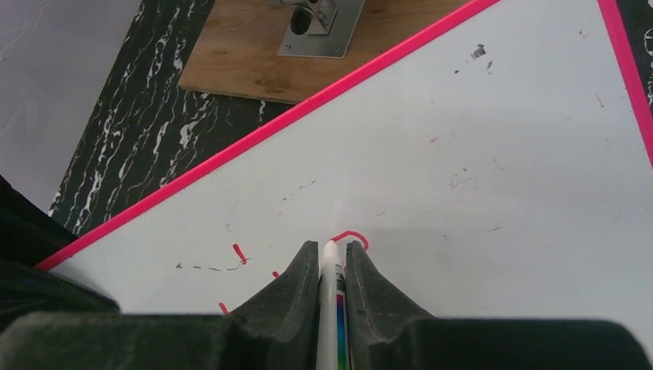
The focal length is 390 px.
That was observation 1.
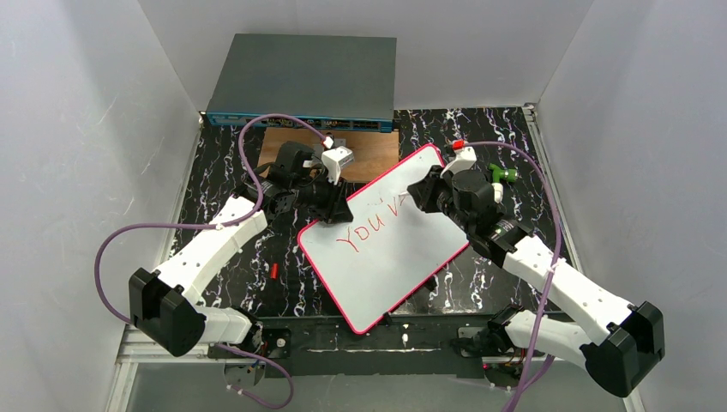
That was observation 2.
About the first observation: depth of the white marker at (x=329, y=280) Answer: 12.8 centimeters.
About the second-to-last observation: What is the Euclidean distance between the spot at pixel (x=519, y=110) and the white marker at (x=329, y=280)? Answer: 11.2 centimeters.
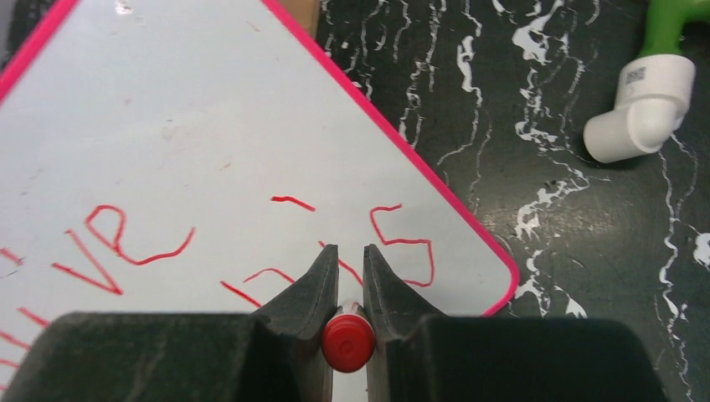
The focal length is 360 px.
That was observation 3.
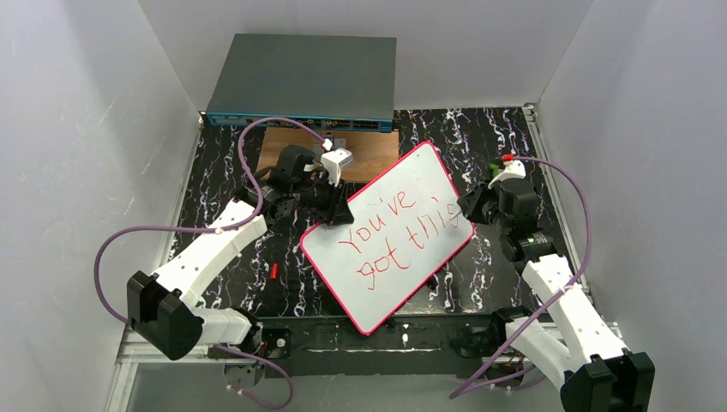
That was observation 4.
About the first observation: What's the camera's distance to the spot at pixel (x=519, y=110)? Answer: 16.7 centimeters.
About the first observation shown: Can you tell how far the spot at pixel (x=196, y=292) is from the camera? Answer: 21.7 centimeters.
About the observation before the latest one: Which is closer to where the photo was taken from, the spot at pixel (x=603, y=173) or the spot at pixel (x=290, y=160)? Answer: The spot at pixel (x=290, y=160).
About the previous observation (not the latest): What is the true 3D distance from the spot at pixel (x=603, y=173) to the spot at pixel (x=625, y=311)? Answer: 9.7 centimeters.
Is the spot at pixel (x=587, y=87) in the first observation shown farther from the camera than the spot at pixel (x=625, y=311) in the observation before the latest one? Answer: No.
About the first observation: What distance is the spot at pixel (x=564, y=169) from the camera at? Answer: 17.2 centimeters.
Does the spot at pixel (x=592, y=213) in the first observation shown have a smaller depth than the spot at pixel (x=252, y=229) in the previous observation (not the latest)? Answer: Yes.
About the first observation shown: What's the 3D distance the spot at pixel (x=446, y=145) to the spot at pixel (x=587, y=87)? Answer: 6.2 centimeters.
